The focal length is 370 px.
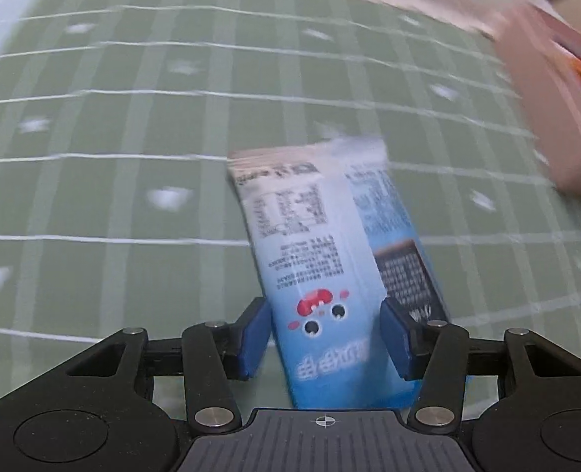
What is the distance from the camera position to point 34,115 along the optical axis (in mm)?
191

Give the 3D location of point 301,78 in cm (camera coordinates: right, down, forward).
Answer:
(0.6, -10.7, 24.0)

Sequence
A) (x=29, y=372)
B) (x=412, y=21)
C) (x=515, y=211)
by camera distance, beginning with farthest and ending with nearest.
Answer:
(x=412, y=21), (x=515, y=211), (x=29, y=372)

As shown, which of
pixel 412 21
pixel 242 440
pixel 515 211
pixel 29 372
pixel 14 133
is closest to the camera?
pixel 242 440

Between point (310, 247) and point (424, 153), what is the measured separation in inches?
4.70

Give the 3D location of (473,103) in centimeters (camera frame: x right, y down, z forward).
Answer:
(15.0, -10.9, 27.0)

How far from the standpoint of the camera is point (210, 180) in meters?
0.196

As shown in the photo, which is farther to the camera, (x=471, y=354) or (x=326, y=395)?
(x=326, y=395)

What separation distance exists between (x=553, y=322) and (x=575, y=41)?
1.100 ft

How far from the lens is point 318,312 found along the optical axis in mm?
152

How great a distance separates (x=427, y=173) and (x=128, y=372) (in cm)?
20.9

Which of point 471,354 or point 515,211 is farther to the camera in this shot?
point 515,211

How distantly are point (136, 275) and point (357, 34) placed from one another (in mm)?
249

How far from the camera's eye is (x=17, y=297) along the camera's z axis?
15.0 centimetres

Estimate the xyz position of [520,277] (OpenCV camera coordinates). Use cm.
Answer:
(14.8, 2.9, 21.0)

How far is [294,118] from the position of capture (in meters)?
0.224

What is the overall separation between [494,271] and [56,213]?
0.835 feet

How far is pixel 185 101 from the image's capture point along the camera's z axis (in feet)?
0.704

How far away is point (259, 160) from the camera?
19.6 centimetres

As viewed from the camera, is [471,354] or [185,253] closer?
[471,354]

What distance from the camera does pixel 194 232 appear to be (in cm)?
18.3

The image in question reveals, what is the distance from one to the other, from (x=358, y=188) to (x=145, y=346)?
126mm

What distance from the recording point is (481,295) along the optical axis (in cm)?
19.9
